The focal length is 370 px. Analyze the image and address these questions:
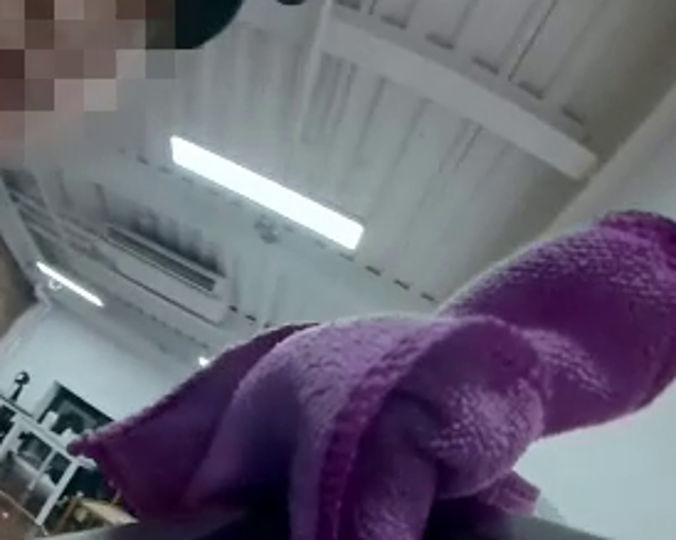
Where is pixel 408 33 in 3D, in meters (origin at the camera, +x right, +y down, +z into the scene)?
(0.310, -1.105, 1.585)

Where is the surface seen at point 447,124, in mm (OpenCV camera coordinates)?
(556, -760, 1837)

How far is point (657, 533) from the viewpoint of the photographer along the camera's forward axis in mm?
553

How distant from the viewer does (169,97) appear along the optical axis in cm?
239.4

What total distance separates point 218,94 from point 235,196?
0.862 meters

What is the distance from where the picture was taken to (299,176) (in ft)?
8.081

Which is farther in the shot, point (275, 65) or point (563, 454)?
point (275, 65)

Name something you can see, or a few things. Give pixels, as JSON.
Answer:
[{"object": "cloth", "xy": [410, 432]}]

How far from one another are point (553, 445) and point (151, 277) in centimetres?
415.2

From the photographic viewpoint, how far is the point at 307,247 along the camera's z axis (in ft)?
9.411

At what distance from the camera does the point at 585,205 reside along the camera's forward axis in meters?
1.410

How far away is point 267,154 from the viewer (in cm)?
243.6

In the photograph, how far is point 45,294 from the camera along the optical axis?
468.9cm

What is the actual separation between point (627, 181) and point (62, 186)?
5.032 m

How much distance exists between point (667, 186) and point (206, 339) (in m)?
4.768

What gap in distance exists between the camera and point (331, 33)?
4.842ft

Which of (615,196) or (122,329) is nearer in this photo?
(615,196)

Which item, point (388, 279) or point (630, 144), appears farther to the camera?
point (388, 279)
